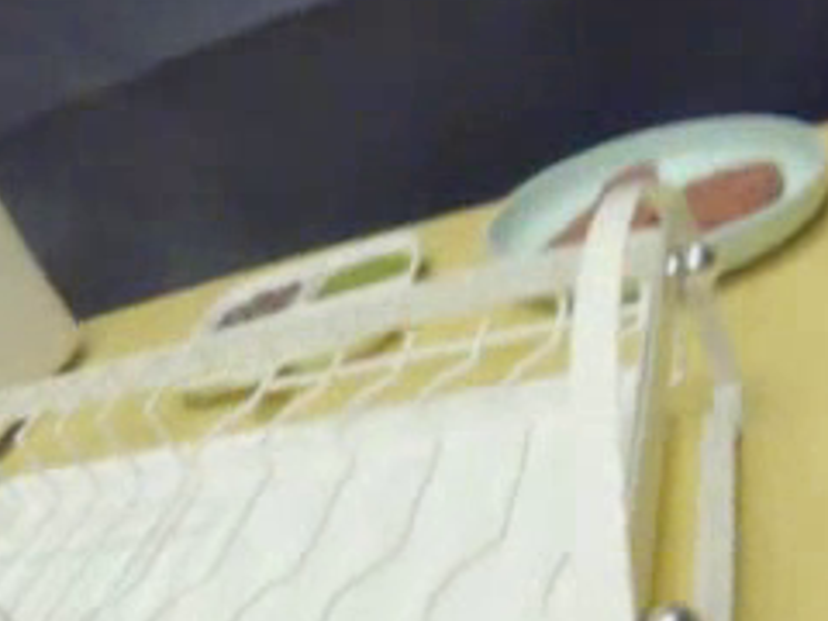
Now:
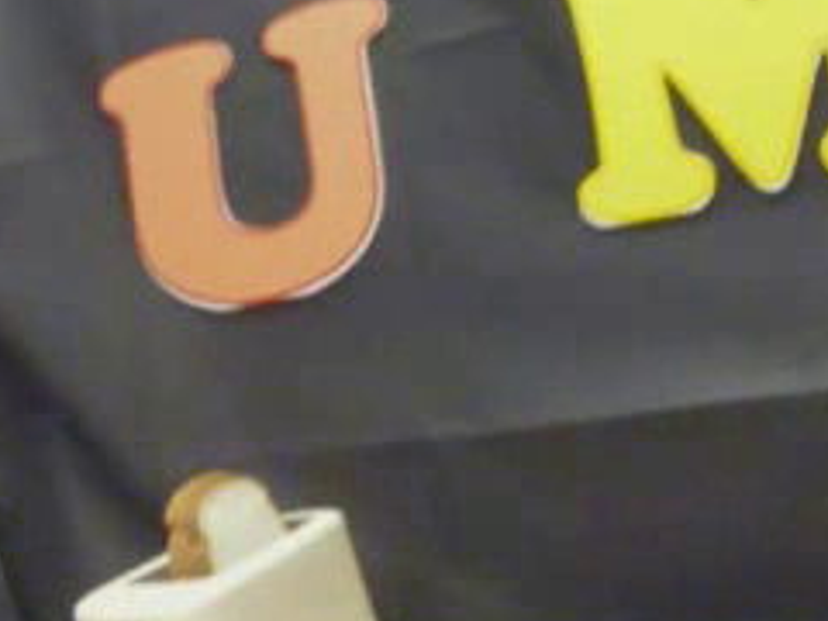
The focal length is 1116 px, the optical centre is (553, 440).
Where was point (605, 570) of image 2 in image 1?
[277, 197]
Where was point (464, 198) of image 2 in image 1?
out of view
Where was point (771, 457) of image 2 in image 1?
[411, 48]
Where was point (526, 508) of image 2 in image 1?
[185, 153]
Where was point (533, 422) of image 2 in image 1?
[169, 66]
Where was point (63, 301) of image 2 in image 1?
out of view
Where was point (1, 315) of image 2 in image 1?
out of view
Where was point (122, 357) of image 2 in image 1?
out of view
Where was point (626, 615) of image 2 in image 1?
[310, 238]
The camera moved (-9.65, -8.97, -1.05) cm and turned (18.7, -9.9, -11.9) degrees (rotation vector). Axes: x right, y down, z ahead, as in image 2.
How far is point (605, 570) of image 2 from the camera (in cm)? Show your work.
Match in image 1: (277, 197)
Lens distortion: too large to triangulate
Depth ≈ 97.8 cm
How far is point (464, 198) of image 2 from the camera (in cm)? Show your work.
Match in image 1: out of view, so can't triangulate
Depth ≈ 95.5 cm
